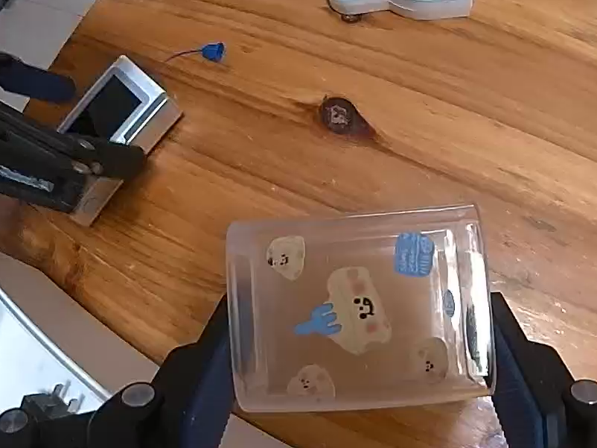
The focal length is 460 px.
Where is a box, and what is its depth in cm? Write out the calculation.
Position in the image: (347, 311)
Edges: (230, 320), (489, 302)
Span in the image = √((489 − 230)² + (320 − 302)²) = 260 px
Real span ≈ 5.7 cm
Distance from the camera = focal length × real span / span in the image = 460 × 5.7 / 260 = 10.1 cm
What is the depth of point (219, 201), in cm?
22.9
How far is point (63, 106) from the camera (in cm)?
26.2
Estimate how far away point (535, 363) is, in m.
0.083
